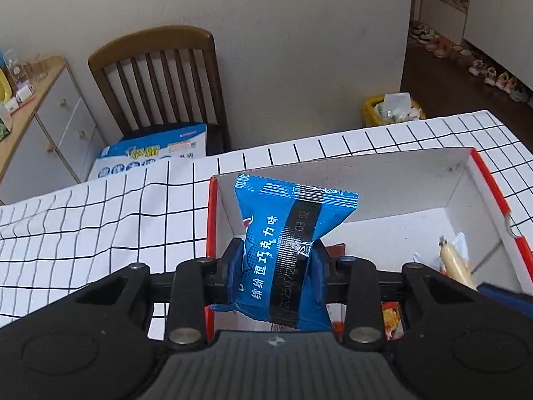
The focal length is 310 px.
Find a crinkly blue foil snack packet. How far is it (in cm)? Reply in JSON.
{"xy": [284, 216], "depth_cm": 13.8}
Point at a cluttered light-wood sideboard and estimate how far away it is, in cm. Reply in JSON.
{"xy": [49, 151], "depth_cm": 66.9}
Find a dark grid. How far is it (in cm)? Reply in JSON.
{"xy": [40, 249], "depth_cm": 35.2}
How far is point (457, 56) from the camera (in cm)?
201.4
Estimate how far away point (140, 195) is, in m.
0.39
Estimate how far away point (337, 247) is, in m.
0.31
